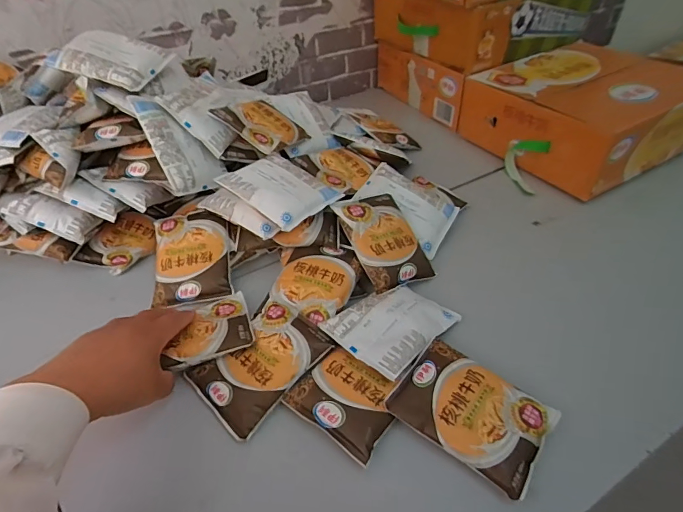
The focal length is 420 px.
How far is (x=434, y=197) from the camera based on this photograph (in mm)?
581

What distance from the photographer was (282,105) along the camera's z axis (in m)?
0.658

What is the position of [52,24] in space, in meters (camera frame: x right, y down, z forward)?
(-0.422, -0.337, 0.614)

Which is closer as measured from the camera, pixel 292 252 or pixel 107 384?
pixel 107 384

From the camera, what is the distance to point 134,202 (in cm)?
53.7

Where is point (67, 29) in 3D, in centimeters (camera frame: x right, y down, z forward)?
(-40.8, -33.8, 62.8)

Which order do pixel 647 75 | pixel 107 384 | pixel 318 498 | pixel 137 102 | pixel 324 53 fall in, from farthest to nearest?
pixel 324 53
pixel 647 75
pixel 137 102
pixel 318 498
pixel 107 384

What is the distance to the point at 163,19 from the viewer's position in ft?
2.253

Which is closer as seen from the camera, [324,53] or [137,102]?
[137,102]

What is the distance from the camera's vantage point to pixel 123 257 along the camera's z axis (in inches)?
21.81

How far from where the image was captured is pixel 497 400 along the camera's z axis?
1.257 ft

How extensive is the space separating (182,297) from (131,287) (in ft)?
0.277

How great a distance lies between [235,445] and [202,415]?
4.5 cm

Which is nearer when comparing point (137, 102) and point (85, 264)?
point (137, 102)

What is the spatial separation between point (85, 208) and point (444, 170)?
2.077 feet

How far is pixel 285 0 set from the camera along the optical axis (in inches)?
30.08

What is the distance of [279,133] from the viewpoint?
57.5 centimetres

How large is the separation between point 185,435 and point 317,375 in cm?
13.4

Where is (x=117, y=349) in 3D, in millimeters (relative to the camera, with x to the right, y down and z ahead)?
(-182, 76, 343)

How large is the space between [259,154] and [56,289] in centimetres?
31.0

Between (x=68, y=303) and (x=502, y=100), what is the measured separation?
69.1 centimetres

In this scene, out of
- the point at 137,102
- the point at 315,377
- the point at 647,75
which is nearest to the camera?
the point at 315,377

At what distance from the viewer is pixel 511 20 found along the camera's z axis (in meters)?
0.709
